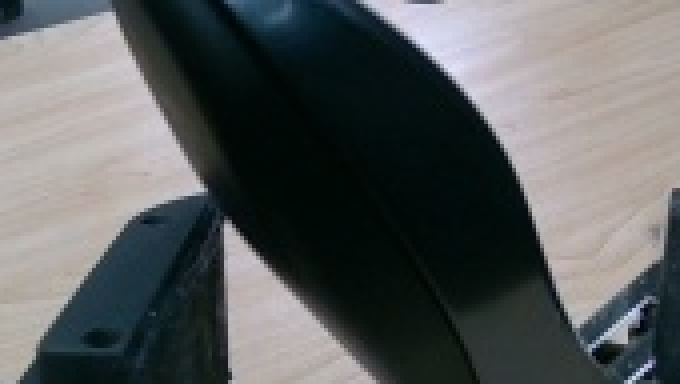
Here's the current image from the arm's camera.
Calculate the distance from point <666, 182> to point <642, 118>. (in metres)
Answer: 0.056 m
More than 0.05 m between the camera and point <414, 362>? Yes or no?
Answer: yes
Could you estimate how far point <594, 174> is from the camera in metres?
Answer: 0.409 m
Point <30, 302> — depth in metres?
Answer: 0.351 m
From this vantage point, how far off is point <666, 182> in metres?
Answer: 0.403 m
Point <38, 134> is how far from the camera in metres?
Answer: 0.451 m
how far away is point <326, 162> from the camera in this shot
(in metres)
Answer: 0.075 m
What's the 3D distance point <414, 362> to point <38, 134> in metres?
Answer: 0.402 m
